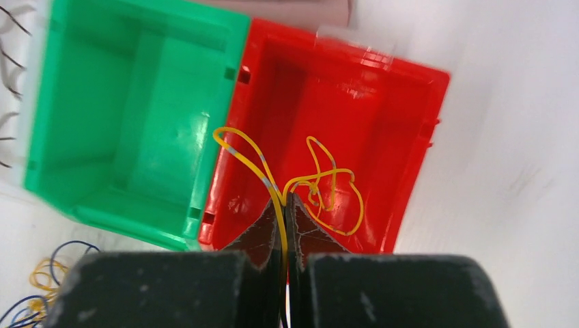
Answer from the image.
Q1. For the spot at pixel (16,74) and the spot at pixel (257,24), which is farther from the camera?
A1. The spot at pixel (16,74).

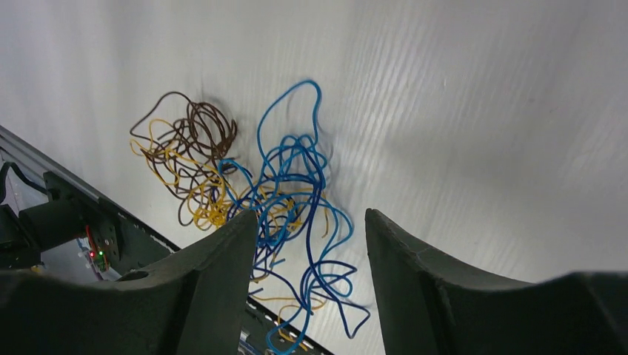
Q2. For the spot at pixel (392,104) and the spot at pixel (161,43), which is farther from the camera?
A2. The spot at pixel (161,43).

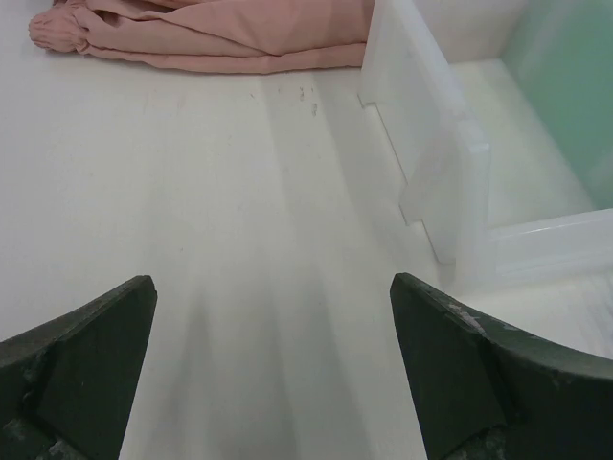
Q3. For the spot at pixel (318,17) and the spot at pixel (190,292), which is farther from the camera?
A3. The spot at pixel (318,17).

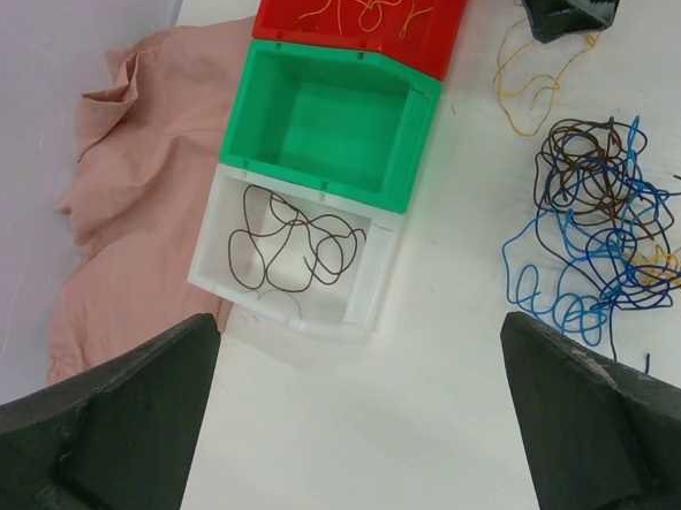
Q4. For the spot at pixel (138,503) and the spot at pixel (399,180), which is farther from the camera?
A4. The spot at pixel (399,180).

